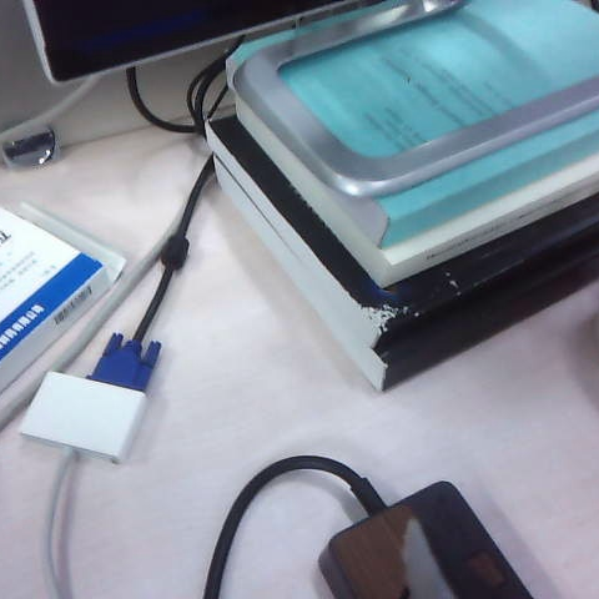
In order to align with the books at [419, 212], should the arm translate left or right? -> right
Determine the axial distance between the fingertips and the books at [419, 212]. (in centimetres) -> 23
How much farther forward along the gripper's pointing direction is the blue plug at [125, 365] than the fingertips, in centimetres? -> 21
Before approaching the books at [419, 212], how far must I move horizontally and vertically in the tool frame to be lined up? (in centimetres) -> 10 right, 3 down
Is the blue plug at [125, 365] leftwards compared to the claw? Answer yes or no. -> yes
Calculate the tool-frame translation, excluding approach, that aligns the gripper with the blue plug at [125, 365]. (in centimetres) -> 6 left, 12 down
